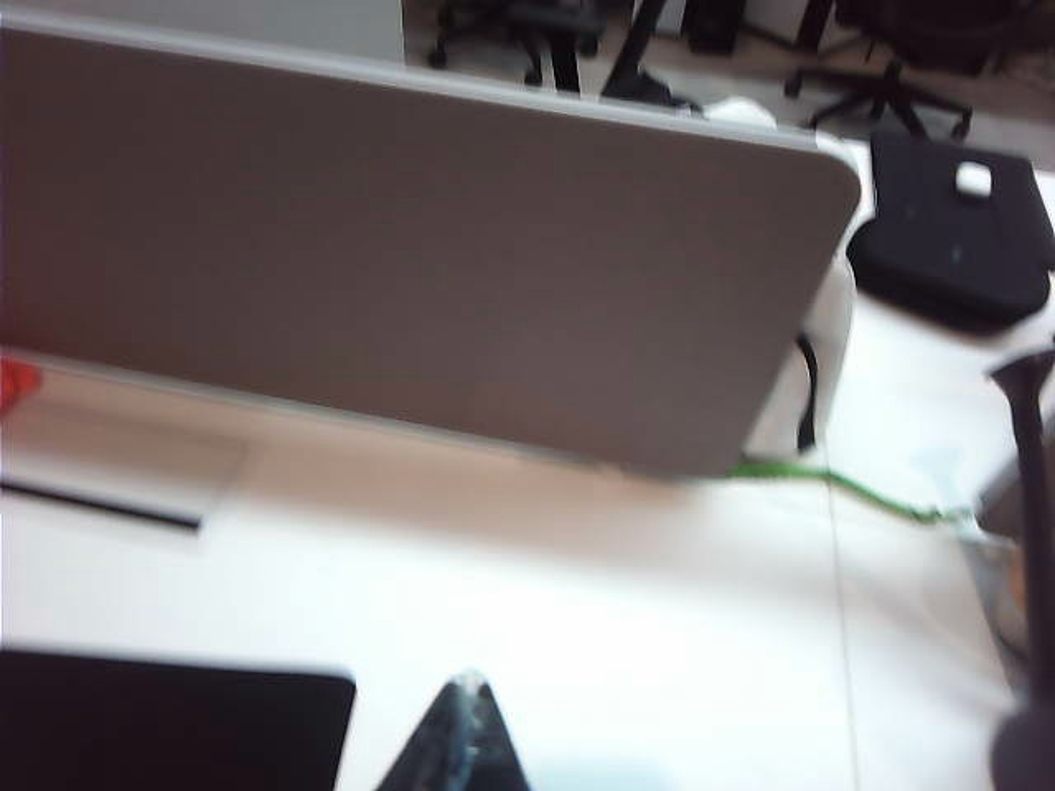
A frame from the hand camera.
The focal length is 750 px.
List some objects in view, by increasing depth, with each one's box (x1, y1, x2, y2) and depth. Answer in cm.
- black laptop: [0, 649, 356, 791], 50.3 cm
- gray computer monitor: [0, 13, 859, 476], 50.5 cm
- red object: [0, 358, 41, 417], 67.8 cm
- green cable: [729, 461, 973, 526], 68.6 cm
- black bag: [847, 132, 1055, 333], 85.5 cm

